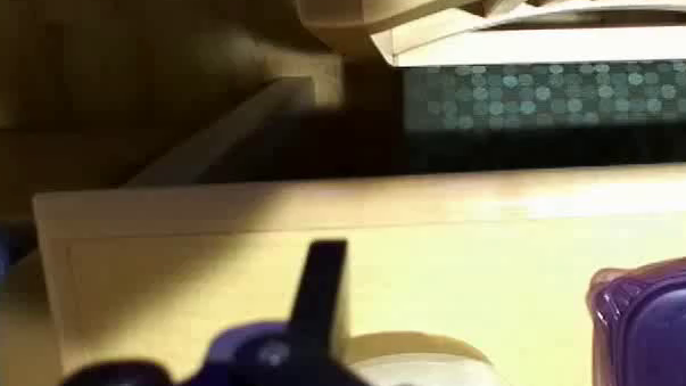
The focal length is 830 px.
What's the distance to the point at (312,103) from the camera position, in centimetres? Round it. roughly 120 cm
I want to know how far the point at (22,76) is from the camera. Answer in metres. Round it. roughly 1.23 m
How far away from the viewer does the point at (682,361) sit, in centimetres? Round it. roughly 50 cm
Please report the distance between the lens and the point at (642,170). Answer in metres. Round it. roughly 0.51 m
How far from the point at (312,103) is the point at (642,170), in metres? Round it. roughly 0.74 m
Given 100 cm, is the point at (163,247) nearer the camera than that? yep
